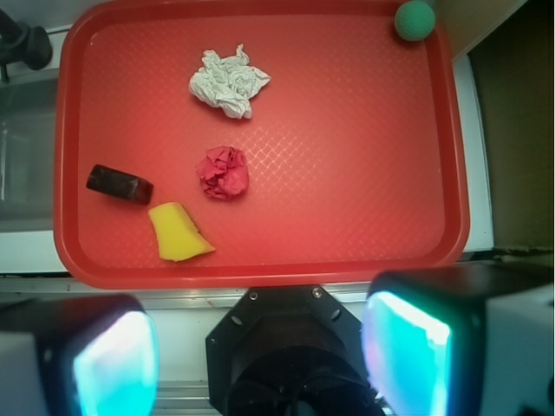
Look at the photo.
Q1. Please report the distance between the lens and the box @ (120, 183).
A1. The depth is 24.1 centimeters.

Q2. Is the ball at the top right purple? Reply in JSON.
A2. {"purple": false, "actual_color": "green"}

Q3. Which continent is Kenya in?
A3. Kenya is in Africa.

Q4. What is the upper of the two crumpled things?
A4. A crumpled piece of white paper

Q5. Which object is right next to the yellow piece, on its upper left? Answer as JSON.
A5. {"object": "small dark cylinder"}

